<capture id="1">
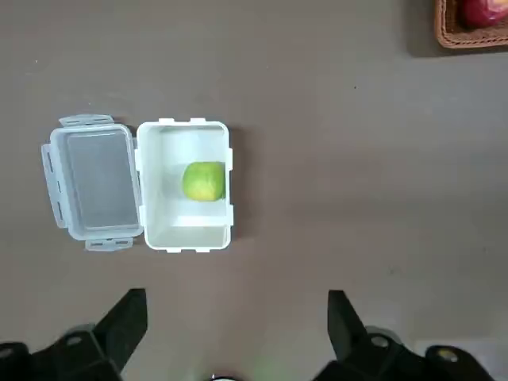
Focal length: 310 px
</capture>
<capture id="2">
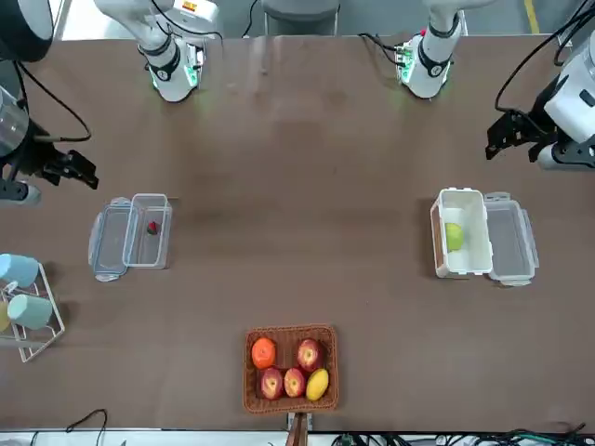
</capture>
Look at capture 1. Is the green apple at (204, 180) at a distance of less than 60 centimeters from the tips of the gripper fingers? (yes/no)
yes
